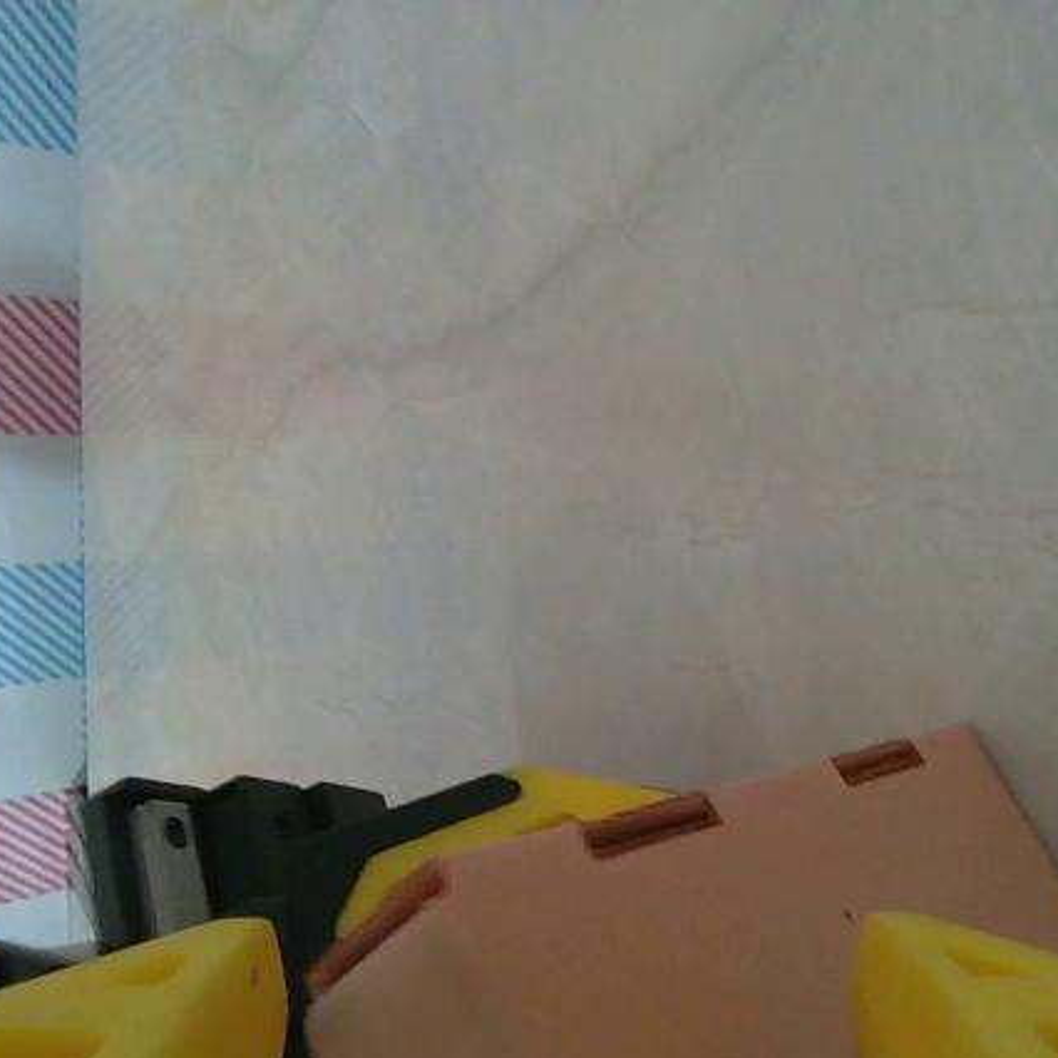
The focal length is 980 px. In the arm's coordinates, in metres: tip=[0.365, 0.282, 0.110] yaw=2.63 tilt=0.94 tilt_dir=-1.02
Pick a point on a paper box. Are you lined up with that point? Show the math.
Paper box: pixel (711, 994)
Spot straight below the gripper: (891, 848)
Error right in the image ≈ 0.000 m
Error up in the image ≈ -0.008 m
Image right, in the arm's axes = (cos(yaw), sin(yaw)) = (cos(2.63), sin(2.63)) = (-0.872, 0.490)
Image up, in the arm's axes = (-sin(yaw), cos(yaw)) = (-0.490, -0.872)
Move = error right × image right + error up × image up = 0.000 × (-0.872, 0.490) + (-0.008) × (-0.490, -0.872) = (0.004, 0.007) m
Target = tip + move = (0.365, 0.282) + (0.004, 0.007) = (0.369, 0.289) m
Distance to move = √(0.004² + 0.007²) = 0.008 m
Lined up (within 0.02 m)? 0.008 < 0.02, so yes
